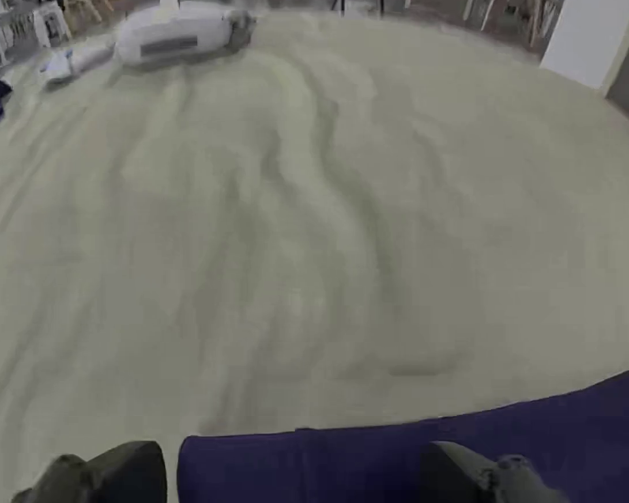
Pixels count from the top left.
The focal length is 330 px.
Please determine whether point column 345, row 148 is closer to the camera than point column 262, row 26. Yes
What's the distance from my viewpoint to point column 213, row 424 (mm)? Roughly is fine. 126mm
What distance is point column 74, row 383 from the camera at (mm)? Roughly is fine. 129mm
